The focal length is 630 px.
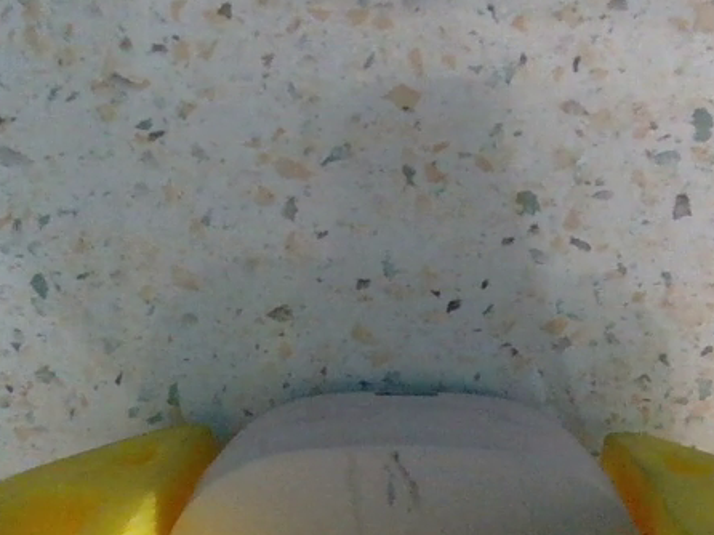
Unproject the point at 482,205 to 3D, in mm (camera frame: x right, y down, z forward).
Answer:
(18, -9, 88)

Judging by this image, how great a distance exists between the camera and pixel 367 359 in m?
0.09

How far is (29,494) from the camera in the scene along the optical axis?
7.2 cm

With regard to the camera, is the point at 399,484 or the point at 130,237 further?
the point at 130,237

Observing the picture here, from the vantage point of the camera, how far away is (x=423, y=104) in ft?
0.28

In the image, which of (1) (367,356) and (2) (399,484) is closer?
(2) (399,484)

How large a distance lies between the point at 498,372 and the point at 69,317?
0.07 meters

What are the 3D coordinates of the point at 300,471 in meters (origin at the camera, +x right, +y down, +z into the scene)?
(-0.006, 0.023, 0.071)

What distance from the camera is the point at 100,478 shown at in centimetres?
7.7

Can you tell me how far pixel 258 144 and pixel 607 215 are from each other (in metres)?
0.05

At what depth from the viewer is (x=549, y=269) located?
3.50 inches

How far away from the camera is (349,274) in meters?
0.09

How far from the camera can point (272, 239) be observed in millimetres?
91

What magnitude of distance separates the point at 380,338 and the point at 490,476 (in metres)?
0.03

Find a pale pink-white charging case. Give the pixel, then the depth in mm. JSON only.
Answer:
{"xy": [402, 534], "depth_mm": 68}

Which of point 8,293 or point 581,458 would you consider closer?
point 581,458

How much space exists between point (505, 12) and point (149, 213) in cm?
5.8

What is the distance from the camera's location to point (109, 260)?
9.4cm
